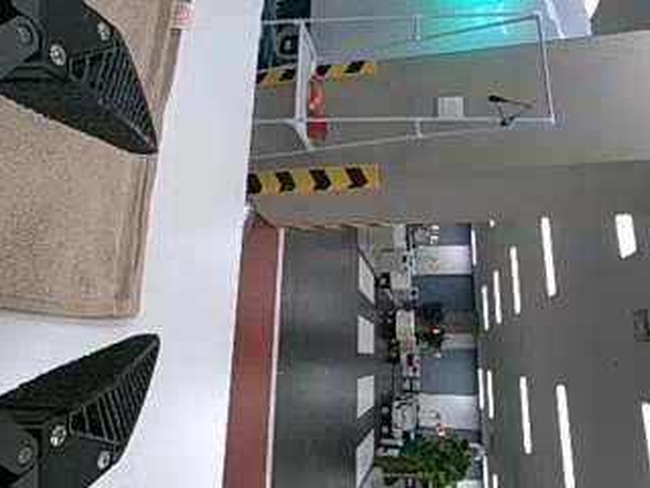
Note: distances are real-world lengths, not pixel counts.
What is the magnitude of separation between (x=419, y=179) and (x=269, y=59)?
114.6 cm

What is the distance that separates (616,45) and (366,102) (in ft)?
3.949

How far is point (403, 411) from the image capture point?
29.433ft

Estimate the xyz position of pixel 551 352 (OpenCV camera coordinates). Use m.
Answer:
(3.140, 1.507, 6.098)

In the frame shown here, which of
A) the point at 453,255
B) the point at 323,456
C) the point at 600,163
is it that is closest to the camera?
the point at 600,163

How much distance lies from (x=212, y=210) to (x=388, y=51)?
2.222m

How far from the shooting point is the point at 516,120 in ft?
6.094

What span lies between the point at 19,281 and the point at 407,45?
2.483 m

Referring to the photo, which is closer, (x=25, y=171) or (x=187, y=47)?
(x=25, y=171)

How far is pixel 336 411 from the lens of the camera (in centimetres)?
498.4

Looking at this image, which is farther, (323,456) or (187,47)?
(323,456)

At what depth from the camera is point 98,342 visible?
30.4cm

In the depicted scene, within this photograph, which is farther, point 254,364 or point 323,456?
point 323,456

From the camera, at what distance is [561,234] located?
18.220 ft

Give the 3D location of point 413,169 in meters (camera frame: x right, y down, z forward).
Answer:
(0.433, -0.364, 2.165)

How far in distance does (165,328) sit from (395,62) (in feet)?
7.446

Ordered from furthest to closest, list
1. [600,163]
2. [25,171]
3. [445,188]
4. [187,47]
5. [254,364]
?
[254,364] → [445,188] → [600,163] → [187,47] → [25,171]

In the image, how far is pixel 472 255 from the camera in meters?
12.860

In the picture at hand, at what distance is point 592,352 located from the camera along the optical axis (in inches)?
181.22

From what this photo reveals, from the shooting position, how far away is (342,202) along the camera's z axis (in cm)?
250.5

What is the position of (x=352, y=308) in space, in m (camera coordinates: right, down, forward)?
(0.382, 0.893, 6.176)

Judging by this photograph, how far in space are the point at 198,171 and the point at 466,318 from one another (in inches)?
523.27

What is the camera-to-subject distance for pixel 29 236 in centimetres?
24.3
